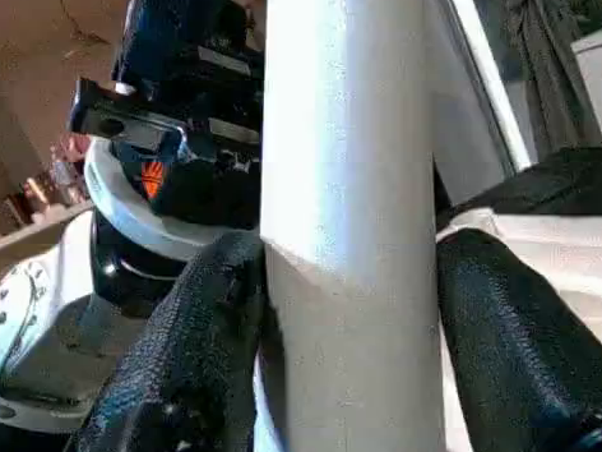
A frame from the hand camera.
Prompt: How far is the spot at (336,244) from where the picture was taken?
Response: 0.096 m.

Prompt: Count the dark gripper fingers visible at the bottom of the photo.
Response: Two fingers

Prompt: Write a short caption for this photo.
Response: Robot gripper around a white tube

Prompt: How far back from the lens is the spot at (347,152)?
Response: 0.099 m.

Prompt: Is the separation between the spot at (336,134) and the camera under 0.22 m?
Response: Yes.

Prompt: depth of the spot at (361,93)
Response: 0.101 m.

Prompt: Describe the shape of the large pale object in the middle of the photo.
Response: It is a long, straight cylinder.

